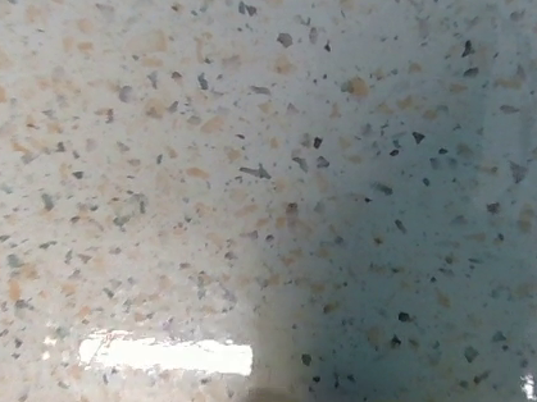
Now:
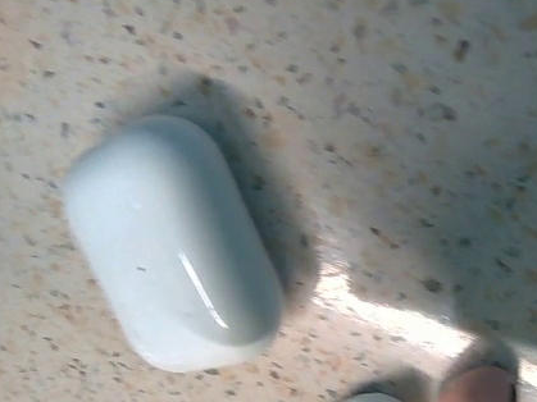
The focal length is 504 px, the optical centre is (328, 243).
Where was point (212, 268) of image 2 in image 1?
out of view
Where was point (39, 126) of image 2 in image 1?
out of view
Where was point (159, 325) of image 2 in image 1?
out of view
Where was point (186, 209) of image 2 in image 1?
out of view
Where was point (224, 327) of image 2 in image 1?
out of view
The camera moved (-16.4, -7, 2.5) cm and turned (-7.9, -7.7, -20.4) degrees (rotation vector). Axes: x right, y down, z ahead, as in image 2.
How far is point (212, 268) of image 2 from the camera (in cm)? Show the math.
Same point in image 1: out of view, so can't triangulate
Depth ≈ 10.7 cm
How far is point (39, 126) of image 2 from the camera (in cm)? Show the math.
Same point in image 1: out of view, so can't triangulate
Depth ≈ 13.6 cm
